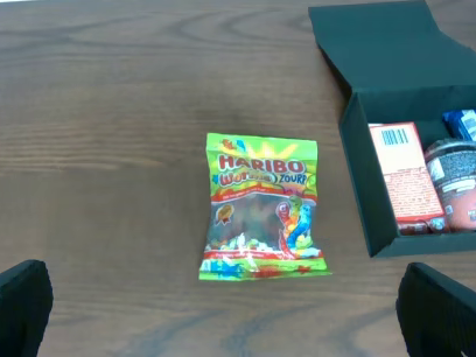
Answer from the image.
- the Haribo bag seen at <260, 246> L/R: right
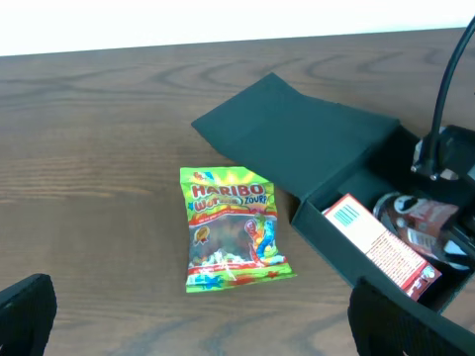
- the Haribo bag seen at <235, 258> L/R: right
